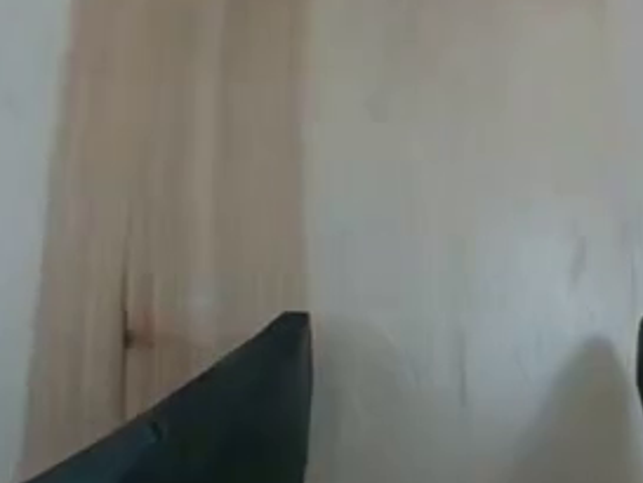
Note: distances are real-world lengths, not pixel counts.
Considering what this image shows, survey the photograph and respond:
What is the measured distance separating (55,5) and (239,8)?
1.14 inches

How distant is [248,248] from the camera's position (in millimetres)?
118

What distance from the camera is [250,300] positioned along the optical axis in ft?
0.380

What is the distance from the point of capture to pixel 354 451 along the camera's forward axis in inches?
4.37

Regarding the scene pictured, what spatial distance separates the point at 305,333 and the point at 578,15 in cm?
7.3

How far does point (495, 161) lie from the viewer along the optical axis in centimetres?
12.1

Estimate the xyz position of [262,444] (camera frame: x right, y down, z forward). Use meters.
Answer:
(-0.006, 0.021, 0.082)

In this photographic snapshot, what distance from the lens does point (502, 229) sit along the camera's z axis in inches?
4.67

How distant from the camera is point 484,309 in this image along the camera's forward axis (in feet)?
0.380

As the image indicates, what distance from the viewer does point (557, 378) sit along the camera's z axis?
0.372 feet

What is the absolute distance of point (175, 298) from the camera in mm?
116

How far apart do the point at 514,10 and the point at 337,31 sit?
0.031 meters

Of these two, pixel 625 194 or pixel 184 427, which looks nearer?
pixel 184 427

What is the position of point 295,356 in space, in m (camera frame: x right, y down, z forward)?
(-0.003, 0.014, 0.095)

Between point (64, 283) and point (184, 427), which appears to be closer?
point (184, 427)

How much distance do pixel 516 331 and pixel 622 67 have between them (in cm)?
5.0

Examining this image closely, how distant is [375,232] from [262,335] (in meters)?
0.027

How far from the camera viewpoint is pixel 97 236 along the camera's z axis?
0.386 ft

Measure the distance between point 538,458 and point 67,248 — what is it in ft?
0.249

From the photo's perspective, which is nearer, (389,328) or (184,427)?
(184,427)

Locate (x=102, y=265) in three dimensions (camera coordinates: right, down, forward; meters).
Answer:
(-0.032, 0.003, 0.117)
